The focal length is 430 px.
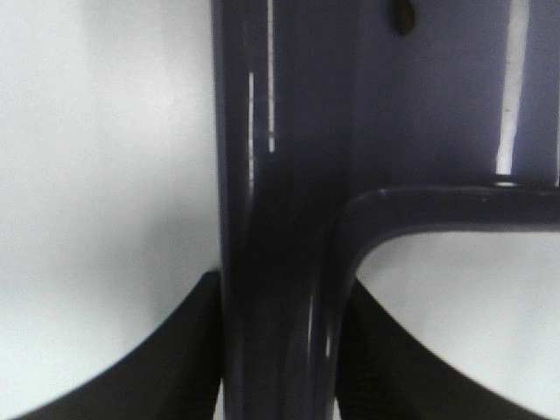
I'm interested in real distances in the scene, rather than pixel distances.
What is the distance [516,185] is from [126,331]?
0.416ft

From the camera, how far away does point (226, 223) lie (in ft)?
0.416

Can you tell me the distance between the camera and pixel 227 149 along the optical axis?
12.0cm

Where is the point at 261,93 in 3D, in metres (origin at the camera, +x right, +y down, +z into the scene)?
(-0.005, -0.026, 0.117)

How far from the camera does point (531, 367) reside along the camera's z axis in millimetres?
147

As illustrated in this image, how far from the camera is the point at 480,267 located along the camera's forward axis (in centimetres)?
13.3

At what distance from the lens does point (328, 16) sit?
11.0 cm

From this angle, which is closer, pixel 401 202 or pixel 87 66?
pixel 87 66

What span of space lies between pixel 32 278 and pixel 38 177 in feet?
0.106

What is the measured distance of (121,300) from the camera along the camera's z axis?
131mm

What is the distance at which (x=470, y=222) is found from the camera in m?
0.132

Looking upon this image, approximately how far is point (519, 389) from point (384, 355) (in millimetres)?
104

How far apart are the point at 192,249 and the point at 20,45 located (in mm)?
67

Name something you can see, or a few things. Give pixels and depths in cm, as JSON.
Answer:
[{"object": "dustpan handle", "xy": [280, 219], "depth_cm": 12.8}]

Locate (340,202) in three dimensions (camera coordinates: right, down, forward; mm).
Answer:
(19, 3, 128)

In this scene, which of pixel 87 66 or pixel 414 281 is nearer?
pixel 87 66

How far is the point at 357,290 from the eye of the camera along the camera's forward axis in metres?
0.105
